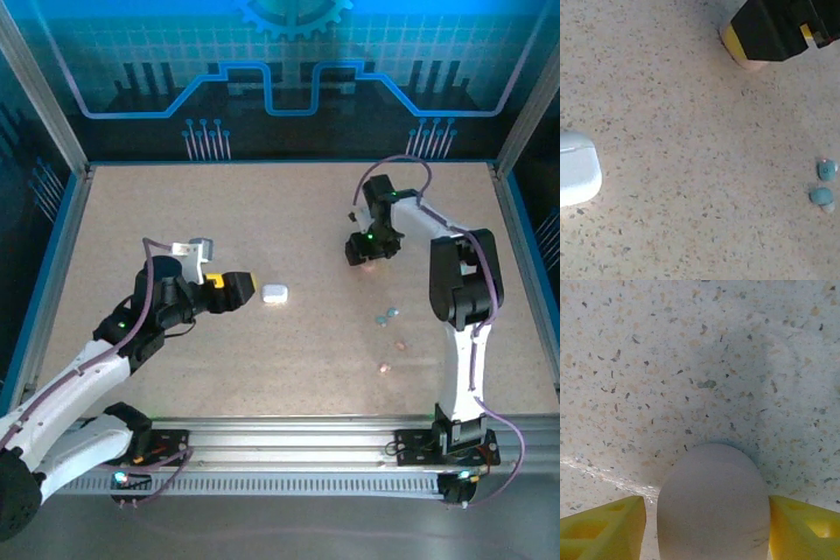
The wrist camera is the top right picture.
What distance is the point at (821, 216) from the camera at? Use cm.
43.2cm

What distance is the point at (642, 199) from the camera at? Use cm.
32.7cm

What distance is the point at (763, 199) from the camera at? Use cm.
39.6cm

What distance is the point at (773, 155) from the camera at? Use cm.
42.4cm

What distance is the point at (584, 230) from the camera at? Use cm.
29.6cm

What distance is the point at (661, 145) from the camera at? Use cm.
35.4cm

